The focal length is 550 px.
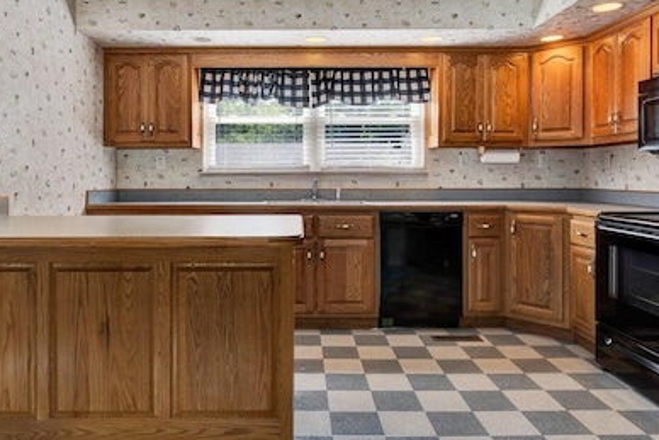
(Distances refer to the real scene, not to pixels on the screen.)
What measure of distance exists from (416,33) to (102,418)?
314 centimetres

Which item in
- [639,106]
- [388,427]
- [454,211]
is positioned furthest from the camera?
[454,211]

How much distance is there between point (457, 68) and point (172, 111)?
2308mm

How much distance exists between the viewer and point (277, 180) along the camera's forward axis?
15.6 ft

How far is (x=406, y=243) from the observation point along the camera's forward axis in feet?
13.8

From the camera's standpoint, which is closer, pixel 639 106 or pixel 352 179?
pixel 639 106

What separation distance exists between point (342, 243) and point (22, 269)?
2401 millimetres

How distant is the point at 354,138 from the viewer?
4778mm

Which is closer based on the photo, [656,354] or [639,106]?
[656,354]

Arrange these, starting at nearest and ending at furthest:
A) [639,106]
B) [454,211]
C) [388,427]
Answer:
[388,427] < [639,106] < [454,211]

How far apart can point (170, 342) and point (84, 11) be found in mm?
2735

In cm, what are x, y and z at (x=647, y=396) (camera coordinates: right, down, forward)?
(165, 91, 300)

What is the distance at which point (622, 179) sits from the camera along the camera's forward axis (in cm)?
424

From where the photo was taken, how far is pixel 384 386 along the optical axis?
3.08 m

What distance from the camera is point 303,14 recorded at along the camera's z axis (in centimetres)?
382

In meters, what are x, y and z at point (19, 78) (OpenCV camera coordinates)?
(-1.72, -0.78, 2.93)

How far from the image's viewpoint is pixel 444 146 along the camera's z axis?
4.52m

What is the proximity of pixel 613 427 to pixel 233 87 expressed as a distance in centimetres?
346

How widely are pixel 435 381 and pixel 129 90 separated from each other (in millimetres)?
3127

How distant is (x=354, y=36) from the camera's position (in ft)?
13.2

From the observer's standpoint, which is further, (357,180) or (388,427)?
(357,180)

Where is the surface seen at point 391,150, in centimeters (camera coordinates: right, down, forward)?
(53, -61, 480)

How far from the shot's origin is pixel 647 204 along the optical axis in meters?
3.93
